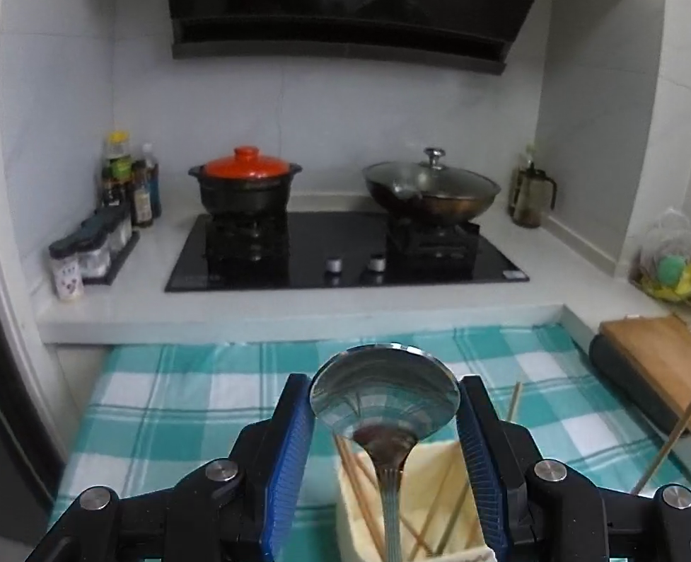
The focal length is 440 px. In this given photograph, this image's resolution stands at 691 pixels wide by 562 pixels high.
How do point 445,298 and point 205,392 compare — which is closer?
point 205,392

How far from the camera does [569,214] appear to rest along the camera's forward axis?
3.563 feet

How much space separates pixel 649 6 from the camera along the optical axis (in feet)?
2.171

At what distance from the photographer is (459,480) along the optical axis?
395mm

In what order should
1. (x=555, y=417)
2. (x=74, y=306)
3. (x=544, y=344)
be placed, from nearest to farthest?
(x=555, y=417), (x=74, y=306), (x=544, y=344)

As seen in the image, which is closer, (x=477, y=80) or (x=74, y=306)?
(x=74, y=306)

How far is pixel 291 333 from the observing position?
736mm

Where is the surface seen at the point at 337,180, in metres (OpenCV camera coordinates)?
(-0.026, -0.286, 1.223)

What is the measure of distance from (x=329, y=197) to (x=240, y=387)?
28.30 inches

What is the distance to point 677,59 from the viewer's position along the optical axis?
26.54 inches

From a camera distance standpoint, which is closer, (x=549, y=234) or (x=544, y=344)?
(x=544, y=344)

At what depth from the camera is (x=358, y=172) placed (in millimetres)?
1222

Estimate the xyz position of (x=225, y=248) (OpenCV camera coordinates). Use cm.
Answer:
(-25.3, -6.7, 89.3)

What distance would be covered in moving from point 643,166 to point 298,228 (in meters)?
0.834

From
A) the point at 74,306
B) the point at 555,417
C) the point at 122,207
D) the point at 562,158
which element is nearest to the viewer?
the point at 555,417

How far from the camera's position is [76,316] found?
2.212ft

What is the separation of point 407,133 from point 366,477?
3.336 ft

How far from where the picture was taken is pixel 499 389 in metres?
0.655

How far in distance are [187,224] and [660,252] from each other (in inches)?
45.27

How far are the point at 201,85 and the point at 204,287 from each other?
1.967ft

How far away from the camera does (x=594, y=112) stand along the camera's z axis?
0.936 metres

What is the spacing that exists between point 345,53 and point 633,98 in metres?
0.714

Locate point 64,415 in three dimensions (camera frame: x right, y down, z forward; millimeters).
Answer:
(-572, 268, 720)
